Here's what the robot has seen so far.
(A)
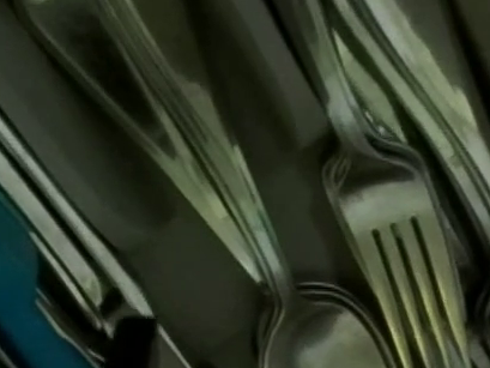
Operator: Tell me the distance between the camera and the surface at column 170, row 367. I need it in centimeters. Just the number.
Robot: 28.6
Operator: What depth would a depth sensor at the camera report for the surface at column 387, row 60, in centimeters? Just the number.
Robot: 24.9
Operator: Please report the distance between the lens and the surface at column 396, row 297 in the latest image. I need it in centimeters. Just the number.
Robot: 27.7
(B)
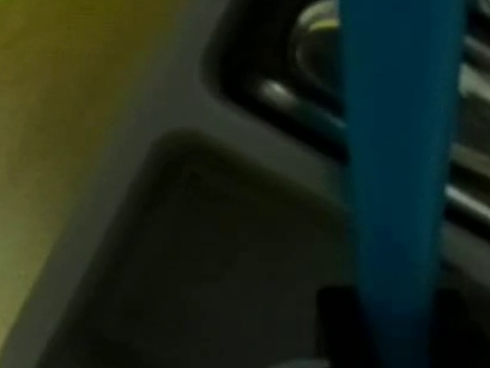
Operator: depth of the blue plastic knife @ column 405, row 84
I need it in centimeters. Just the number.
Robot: 13.8
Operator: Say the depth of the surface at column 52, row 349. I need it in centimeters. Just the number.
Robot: 16.4
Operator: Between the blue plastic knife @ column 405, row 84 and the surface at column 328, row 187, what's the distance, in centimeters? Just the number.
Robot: 2.8
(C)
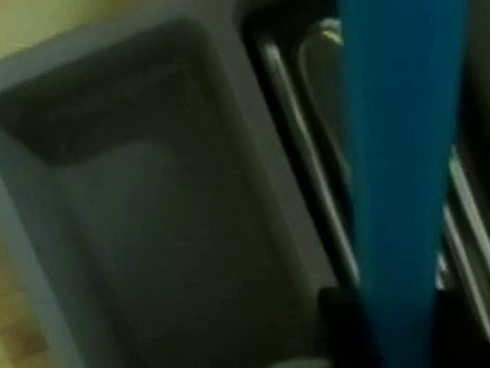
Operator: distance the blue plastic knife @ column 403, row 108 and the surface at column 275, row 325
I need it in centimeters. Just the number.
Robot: 13.3
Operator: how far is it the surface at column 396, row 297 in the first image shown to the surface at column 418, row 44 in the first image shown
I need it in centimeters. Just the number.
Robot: 8.0
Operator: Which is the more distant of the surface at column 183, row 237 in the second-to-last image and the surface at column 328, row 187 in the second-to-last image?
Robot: surface at column 183, row 237 in the second-to-last image
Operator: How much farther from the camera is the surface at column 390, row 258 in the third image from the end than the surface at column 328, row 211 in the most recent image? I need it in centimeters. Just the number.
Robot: 4.1
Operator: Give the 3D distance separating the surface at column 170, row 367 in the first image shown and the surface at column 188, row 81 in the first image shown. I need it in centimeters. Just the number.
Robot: 9.6
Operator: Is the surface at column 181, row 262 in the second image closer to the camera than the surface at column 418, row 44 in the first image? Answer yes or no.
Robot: yes
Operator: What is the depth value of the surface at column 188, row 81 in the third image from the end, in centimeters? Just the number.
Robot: 25.3
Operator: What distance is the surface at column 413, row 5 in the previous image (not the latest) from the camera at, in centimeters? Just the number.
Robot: 13.3
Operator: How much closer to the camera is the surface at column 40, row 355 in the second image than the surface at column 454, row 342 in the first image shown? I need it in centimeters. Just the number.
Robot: 11.4
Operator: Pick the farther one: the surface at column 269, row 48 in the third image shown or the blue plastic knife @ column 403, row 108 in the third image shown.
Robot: surface at column 269, row 48 in the third image shown
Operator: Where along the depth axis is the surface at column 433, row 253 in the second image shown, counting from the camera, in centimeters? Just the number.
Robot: 14.9
